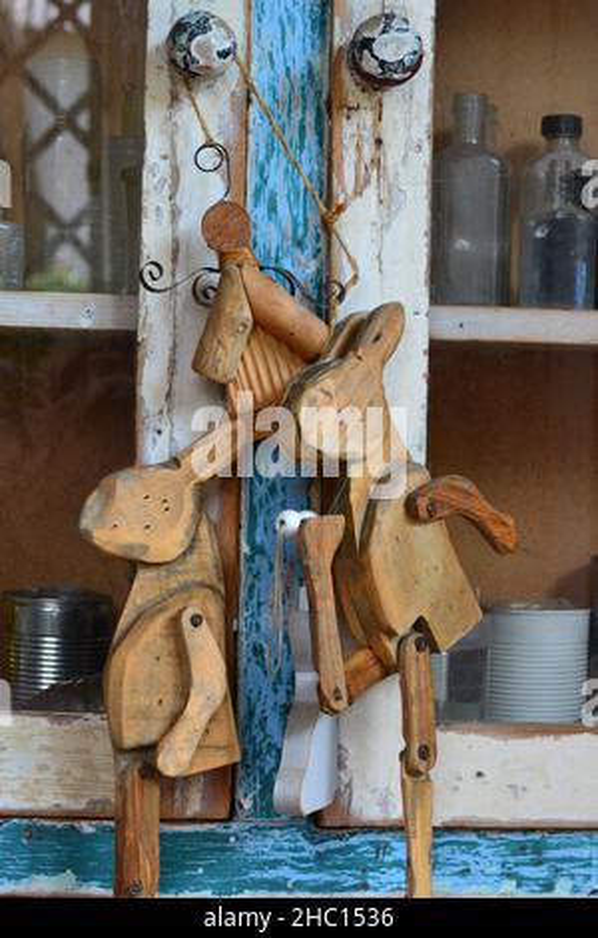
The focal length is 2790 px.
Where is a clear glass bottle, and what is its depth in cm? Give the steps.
Location: (471, 214)
Endpoints: (471, 94), (471, 304)
Size in the image = 304 − 94 = 210 px
Actual size ≈ 14.0 cm
Depth = focal length × actual size / size in the image = 2790 × 14.0 / 210 = 186.0 cm
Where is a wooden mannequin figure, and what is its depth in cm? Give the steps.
Location: (383, 559)
Endpoints: (355, 316), (427, 895)
Size in the image = √((427 − 355)² + (895 − 316)²) = 583 px
Actual size ≈ 37.4 cm
Depth = focal length × actual size / size in the image = 2790 × 37.4 / 583 = 179.0 cm
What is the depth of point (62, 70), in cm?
184.3
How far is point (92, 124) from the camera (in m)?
1.851
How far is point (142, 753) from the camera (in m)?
1.793
